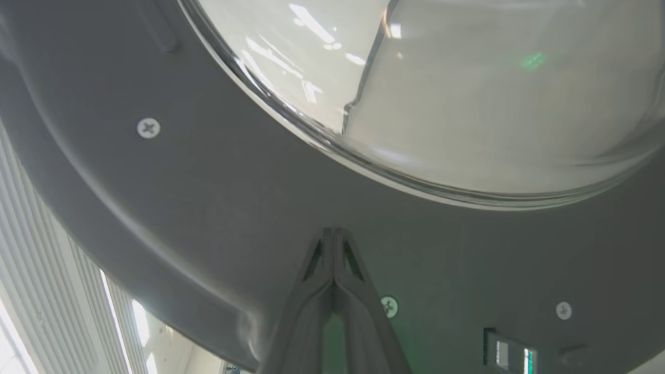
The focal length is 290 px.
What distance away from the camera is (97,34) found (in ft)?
0.331

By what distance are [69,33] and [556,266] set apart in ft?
0.671

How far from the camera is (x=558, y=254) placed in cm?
12.2

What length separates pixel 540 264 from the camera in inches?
4.72

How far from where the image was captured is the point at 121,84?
100mm

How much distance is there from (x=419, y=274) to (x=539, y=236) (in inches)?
2.18

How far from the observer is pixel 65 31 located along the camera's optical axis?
0.100 metres

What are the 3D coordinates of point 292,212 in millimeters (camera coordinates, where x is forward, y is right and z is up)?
(110, -15, -10)

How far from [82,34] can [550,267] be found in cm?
19.7

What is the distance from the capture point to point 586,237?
0.126 m

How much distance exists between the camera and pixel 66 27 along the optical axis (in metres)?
0.100

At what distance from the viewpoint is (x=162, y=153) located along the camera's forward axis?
103mm

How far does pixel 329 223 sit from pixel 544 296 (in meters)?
0.094

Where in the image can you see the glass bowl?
(451, 65)

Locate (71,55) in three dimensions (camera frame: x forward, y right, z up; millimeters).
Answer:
(99, -89, 45)
